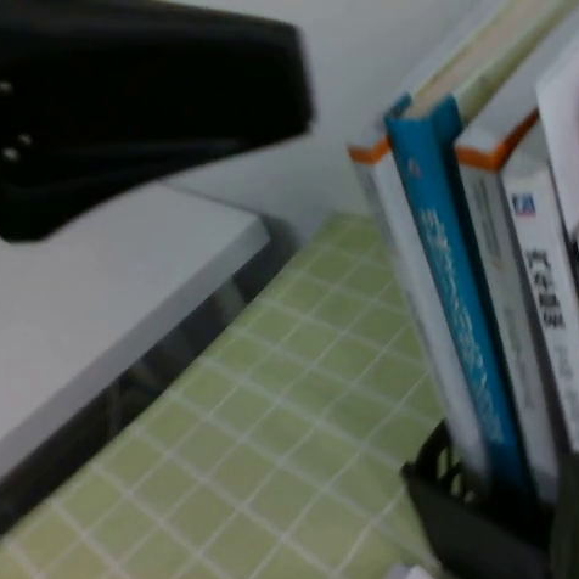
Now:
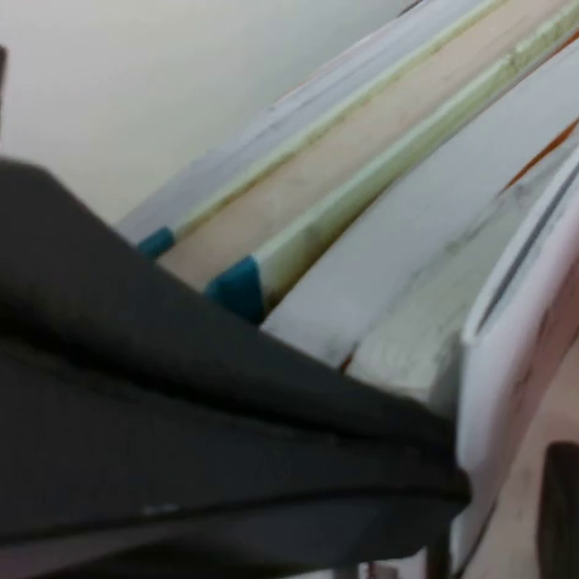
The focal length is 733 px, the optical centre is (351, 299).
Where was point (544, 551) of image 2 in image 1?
on the gripper
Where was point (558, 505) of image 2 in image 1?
on the gripper
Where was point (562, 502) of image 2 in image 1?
on the gripper
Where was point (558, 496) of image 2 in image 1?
on the gripper
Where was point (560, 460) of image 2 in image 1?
on the gripper
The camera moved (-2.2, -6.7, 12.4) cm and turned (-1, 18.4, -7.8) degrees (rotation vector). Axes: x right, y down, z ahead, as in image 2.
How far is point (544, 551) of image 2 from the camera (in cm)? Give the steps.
Match in image 1: it moves with the camera, so can't triangulate
Depth ≈ 11.1 cm
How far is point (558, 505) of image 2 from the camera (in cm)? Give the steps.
Match in image 1: it moves with the camera, so can't triangulate
Depth ≈ 9.9 cm
